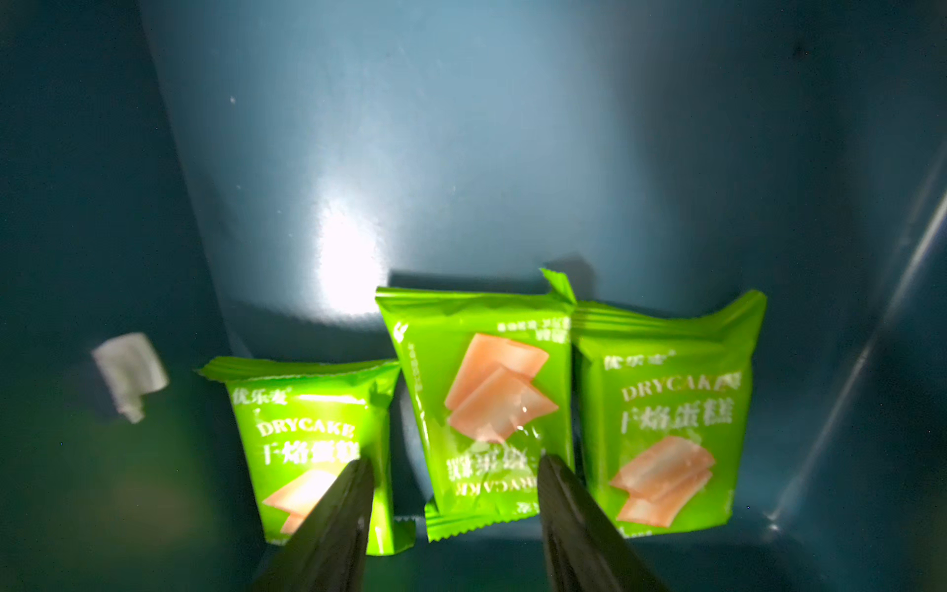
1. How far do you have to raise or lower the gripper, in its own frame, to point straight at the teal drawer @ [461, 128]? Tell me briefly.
About 8.5 cm up.
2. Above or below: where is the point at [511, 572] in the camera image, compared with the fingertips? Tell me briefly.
In the camera image, the point at [511, 572] is below the fingertips.
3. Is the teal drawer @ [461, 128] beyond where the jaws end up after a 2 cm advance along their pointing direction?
yes
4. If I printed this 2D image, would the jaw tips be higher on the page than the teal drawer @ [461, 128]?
No.
